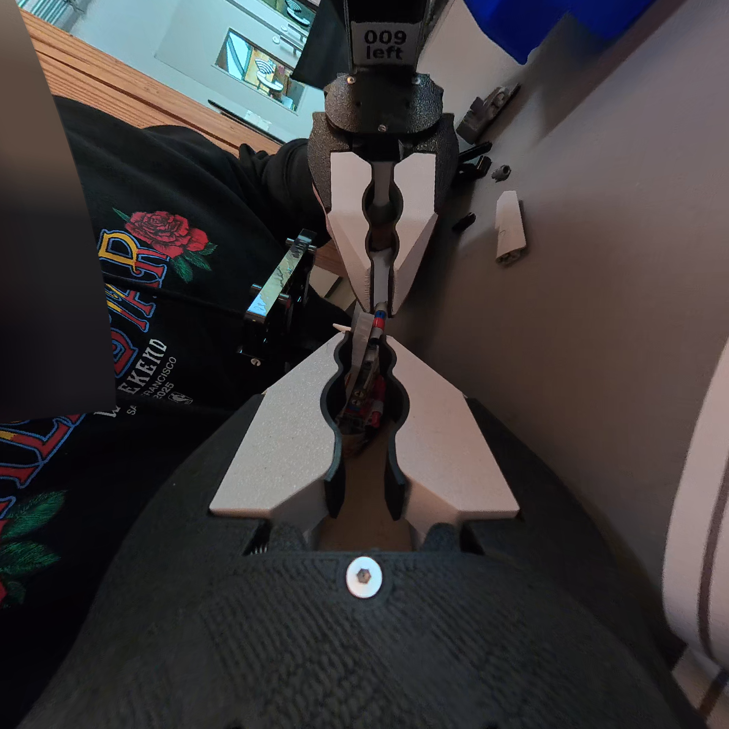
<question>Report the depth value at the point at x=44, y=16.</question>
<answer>about 231.3 cm</answer>
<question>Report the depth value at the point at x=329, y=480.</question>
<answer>about 7.1 cm</answer>
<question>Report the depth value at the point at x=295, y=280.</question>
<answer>about 15.2 cm</answer>
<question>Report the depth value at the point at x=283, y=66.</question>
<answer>about 323.7 cm</answer>
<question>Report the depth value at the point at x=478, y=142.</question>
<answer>about 20.7 cm</answer>
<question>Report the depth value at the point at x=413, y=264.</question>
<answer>about 17.3 cm</answer>
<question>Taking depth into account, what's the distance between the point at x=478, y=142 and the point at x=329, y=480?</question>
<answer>about 23.9 cm</answer>
